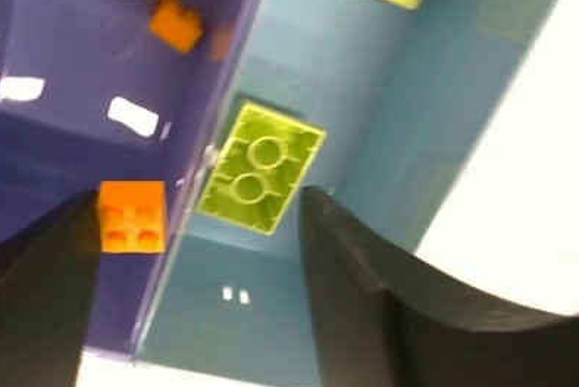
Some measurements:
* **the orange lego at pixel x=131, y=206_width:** 16 millimeters.
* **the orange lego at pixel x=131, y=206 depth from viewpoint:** 140 millimeters.
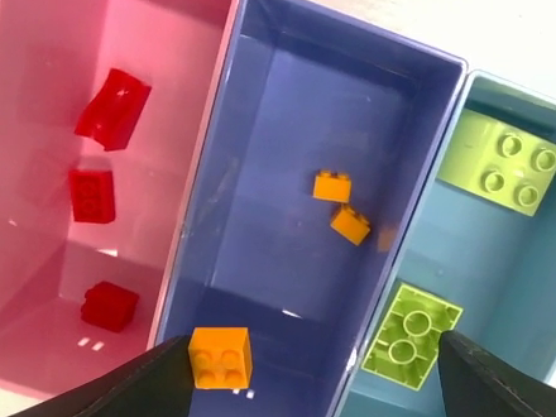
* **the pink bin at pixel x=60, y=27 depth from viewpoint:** 186 millimeters.
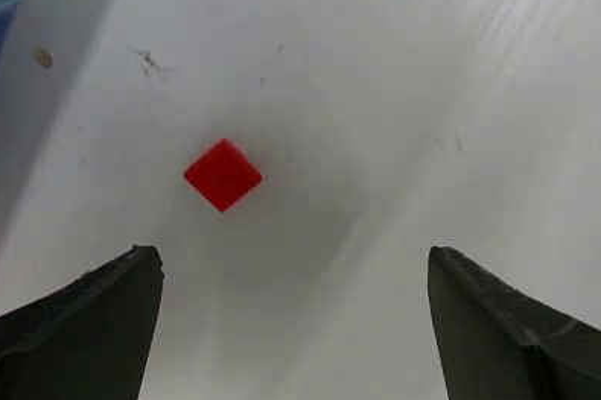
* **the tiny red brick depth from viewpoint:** 167 millimeters.
